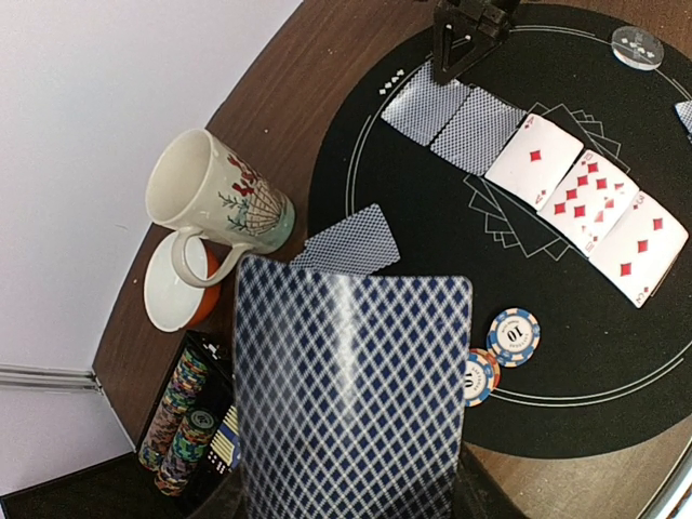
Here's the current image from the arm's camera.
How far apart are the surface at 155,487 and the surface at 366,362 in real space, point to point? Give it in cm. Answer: Approx. 45.2cm.
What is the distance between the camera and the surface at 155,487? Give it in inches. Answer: Approx. 13.8in.
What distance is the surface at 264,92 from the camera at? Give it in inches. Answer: Approx. 18.4in.
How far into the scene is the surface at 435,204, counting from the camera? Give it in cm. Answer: Approx. 32.5cm.
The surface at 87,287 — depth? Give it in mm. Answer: Approx. 481mm.
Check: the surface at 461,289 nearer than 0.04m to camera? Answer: No.
